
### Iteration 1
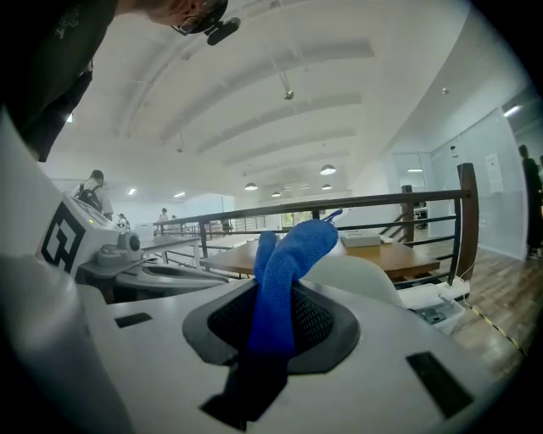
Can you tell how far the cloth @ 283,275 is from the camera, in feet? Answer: 0.3 feet.
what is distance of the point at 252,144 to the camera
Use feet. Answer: 12.9 feet.
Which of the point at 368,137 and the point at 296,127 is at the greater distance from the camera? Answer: The point at 296,127.

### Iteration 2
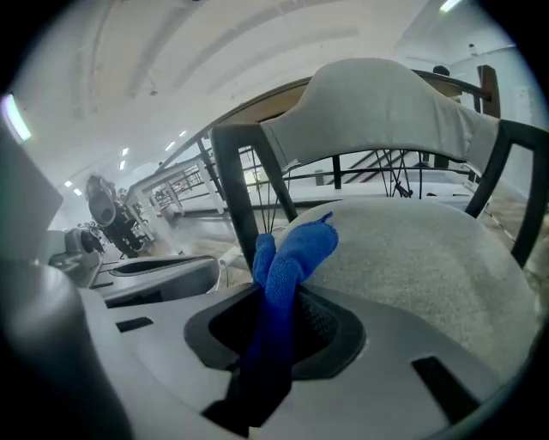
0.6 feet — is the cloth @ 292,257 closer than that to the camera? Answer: Yes.
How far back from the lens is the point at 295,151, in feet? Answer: 0.9 feet.
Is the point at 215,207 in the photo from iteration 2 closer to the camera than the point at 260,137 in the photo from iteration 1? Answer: Yes.
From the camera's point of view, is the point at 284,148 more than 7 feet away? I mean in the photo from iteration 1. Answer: Yes.
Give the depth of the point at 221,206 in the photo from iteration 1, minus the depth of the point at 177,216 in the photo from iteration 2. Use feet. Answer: 12.6 feet.
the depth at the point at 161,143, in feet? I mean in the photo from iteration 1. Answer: 9.2 feet.
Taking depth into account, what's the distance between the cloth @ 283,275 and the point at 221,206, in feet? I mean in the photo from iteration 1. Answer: 21.4 feet.
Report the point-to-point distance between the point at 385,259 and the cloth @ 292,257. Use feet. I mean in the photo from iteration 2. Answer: 0.4 feet.
